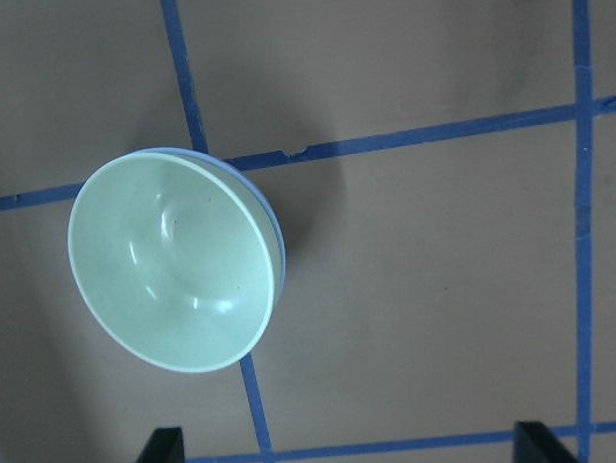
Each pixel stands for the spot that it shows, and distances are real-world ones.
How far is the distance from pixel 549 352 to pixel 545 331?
0.017m

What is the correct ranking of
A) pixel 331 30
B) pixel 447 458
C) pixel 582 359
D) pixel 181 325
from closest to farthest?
pixel 331 30 < pixel 181 325 < pixel 582 359 < pixel 447 458

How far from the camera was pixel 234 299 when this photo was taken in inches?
14.85

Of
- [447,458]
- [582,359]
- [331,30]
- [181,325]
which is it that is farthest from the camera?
[447,458]

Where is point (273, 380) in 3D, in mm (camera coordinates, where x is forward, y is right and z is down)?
(415, -27, 115)

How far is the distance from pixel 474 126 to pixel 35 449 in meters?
0.432

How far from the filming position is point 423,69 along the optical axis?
0.339 metres

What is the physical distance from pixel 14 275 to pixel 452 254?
1.053ft

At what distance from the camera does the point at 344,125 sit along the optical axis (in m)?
0.353

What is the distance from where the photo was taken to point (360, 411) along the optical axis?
41.7cm

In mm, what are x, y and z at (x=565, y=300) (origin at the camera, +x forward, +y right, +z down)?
(378, 180, 48)

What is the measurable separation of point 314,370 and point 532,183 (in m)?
0.204

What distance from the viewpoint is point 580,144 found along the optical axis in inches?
13.62

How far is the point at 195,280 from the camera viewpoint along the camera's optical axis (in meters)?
0.385

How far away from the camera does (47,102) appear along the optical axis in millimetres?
362

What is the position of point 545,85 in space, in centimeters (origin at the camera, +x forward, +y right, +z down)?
(33.7, 14.7, -9.0)

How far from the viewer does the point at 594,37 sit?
32.7cm

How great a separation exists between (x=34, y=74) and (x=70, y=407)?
25.9 cm

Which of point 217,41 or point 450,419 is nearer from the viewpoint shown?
point 217,41

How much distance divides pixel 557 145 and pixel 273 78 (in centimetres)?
18.6

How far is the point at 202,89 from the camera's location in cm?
35.3

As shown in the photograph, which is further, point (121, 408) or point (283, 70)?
point (121, 408)

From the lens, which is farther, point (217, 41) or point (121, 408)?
point (121, 408)
